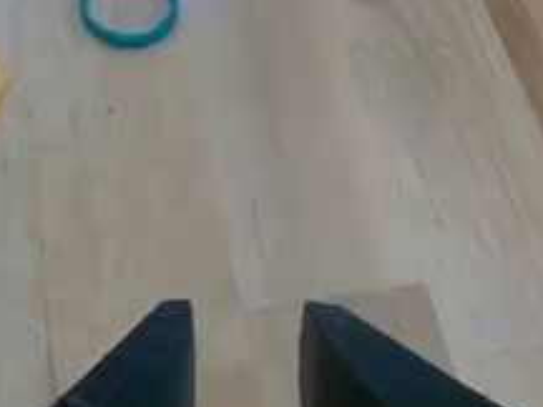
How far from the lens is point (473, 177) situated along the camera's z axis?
0.700 feet

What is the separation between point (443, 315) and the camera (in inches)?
7.64

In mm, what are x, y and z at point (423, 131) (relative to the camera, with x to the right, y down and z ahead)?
(39, -19, 218)

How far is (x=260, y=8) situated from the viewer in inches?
9.14

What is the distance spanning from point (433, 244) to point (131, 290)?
7.3cm

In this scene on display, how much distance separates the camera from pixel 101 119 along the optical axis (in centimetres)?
20.9

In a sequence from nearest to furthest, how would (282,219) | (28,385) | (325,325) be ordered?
(325,325) → (28,385) → (282,219)

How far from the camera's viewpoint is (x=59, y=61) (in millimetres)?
216

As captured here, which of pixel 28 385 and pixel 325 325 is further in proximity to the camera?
pixel 28 385

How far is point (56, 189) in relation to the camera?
7.79 inches

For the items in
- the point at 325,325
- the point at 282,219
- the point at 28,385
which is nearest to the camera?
the point at 325,325

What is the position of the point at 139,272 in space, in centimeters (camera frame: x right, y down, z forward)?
(-3.1, 1.6, 19.0)

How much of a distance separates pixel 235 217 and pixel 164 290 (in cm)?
2.6

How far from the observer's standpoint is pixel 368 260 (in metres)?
0.199

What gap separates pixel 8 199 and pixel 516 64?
0.462ft

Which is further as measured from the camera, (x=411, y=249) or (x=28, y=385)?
(x=411, y=249)

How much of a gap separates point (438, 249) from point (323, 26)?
0.072 m

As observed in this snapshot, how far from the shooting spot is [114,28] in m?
0.223

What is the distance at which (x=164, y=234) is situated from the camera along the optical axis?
19.6 cm

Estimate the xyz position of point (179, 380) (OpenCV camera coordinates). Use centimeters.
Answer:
(-0.9, 1.8, 8.1)

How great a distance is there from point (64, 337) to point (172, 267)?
3.0cm

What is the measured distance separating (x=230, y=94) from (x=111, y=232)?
0.050 meters

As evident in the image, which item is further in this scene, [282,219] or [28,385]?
[282,219]
